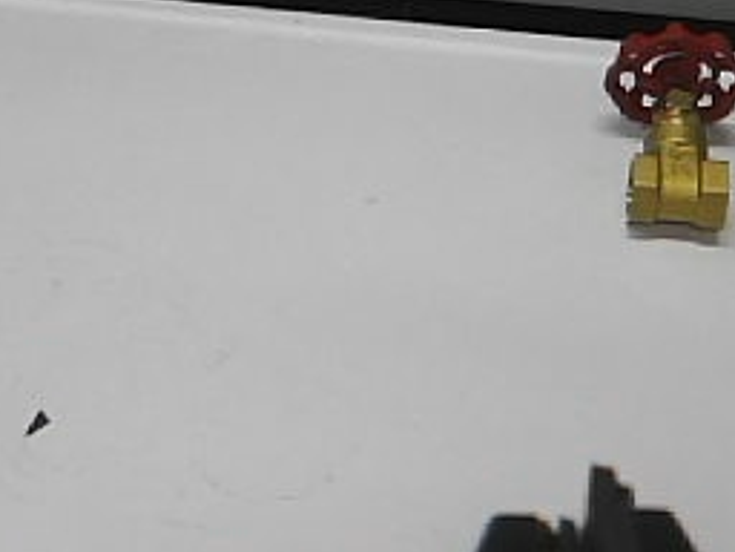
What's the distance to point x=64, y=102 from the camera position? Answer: 539 millimeters
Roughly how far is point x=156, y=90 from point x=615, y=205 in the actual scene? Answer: 178 millimeters
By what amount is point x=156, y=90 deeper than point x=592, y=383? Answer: 113 millimeters
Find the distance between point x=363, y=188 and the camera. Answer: 503 millimeters
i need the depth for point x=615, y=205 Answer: 496 millimeters
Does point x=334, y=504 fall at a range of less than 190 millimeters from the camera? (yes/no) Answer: No
